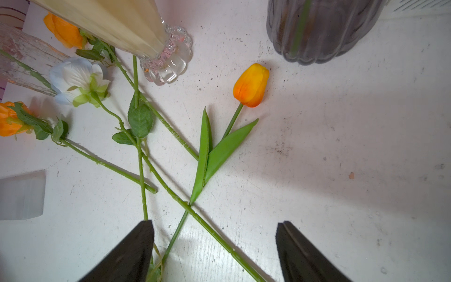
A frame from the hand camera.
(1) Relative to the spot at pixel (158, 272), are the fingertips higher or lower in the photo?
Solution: The fingertips are higher in the photo.
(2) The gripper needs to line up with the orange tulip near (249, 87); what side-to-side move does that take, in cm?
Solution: For the orange tulip near (249, 87): 3.4 centimeters to the right.
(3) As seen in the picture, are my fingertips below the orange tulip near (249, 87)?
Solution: Yes.
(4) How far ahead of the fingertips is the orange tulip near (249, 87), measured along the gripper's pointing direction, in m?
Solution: Something like 0.118 meters.
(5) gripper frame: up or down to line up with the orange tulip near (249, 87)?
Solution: To aim directly at the orange tulip near (249, 87), the end effector must shift, in its own frame, up.
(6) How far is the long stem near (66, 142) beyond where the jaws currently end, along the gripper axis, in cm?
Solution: About 20.9 centimeters along the axis.
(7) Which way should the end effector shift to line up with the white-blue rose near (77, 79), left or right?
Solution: left
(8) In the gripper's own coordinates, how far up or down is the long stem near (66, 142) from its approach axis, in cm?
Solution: The gripper's vertical error to the long stem near (66, 142), expressed in its own frame, is 5.3 centimeters down.
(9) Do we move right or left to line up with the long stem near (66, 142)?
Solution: That's left.
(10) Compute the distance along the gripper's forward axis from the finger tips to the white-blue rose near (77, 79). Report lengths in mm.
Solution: The white-blue rose near (77, 79) is 201 millimeters ahead.
